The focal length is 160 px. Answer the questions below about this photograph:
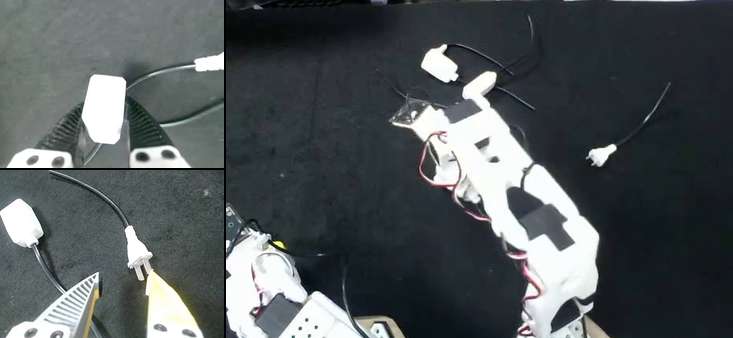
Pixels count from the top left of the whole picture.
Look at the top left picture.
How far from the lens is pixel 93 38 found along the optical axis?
4.63 inches

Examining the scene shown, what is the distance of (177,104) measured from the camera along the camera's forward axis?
0.14 metres

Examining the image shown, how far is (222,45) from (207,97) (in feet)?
0.15

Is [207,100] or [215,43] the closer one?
[215,43]

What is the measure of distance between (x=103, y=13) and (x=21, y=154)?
95 mm

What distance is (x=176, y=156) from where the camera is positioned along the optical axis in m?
0.08

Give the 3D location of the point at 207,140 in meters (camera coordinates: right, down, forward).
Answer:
(0.099, 0.060, 0.161)

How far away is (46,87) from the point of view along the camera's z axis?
0.478 feet

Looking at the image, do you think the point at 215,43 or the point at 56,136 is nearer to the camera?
the point at 56,136

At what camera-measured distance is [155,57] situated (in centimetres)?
12.0

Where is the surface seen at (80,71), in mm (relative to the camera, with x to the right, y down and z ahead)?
(-25, -9, 134)

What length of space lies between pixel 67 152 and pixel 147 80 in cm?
8.2

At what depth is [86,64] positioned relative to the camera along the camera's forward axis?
0.424 feet

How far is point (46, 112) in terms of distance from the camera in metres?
0.16

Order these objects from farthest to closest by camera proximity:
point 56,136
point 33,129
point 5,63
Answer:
point 33,129
point 5,63
point 56,136

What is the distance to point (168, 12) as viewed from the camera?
4.09 inches

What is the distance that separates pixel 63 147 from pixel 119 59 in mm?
73
